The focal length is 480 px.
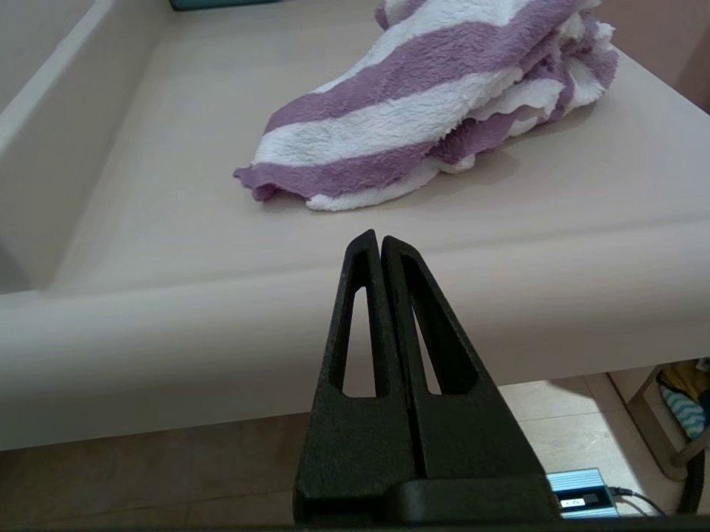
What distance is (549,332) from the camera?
0.208 meters

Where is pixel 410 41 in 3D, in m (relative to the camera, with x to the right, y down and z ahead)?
(0.024, -0.099, 0.210)

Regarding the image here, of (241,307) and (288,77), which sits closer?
(241,307)

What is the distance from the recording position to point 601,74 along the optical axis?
26.8 centimetres

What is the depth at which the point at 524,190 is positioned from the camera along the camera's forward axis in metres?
0.239

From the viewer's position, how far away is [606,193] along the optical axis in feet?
0.767

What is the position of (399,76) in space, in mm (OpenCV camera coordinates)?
(19, -85, 213)

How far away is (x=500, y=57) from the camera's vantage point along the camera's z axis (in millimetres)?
199

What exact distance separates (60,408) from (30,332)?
1.44 inches

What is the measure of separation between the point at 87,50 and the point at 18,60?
0.549ft

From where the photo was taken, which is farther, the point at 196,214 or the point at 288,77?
the point at 288,77

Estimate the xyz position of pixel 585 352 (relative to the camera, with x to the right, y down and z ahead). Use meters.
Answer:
(0.107, 0.041, 0.222)

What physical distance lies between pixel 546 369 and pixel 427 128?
127 millimetres

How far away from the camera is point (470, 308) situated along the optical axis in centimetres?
19.8

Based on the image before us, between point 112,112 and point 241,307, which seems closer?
point 241,307

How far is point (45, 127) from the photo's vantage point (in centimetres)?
23.2

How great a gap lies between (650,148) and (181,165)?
0.261m

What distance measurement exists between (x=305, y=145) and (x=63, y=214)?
12.4 centimetres

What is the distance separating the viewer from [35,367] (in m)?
0.187

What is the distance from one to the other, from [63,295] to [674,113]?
34.0cm

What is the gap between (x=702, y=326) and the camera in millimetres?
221
